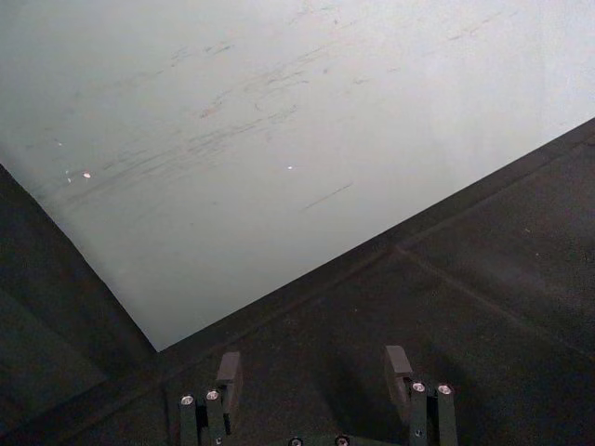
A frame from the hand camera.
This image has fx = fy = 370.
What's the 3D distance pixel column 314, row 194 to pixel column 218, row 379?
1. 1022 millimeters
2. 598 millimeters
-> 2. 598 millimeters
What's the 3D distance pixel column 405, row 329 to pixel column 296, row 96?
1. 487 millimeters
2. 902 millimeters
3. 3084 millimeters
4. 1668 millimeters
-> 1. 487 millimeters
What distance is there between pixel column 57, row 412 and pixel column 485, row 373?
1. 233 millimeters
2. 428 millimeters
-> 2. 428 millimeters
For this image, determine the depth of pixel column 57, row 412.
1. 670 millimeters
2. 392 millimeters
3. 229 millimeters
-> 2. 392 millimeters
